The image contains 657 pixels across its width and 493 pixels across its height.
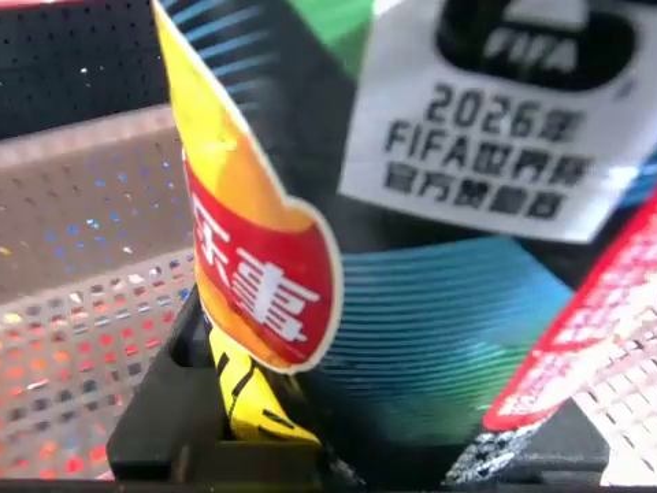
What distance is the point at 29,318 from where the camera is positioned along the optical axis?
0.22m

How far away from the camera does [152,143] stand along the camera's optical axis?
20.5 centimetres

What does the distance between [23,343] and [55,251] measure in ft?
0.16

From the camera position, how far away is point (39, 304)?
222mm

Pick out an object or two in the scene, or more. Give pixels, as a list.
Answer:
- held can [412,274]

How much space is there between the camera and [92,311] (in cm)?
22.3

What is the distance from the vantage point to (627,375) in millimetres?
229

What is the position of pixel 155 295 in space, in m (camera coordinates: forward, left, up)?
(0.231, 0.092, -0.025)

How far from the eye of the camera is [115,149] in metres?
0.20

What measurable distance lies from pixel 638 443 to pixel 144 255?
0.827 feet

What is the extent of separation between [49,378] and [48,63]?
196mm

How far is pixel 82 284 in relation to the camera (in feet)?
0.75

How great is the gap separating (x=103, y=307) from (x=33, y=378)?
4.5cm

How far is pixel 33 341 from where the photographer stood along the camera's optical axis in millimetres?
213

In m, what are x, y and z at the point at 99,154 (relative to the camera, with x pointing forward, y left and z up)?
(0.199, 0.106, 0.043)
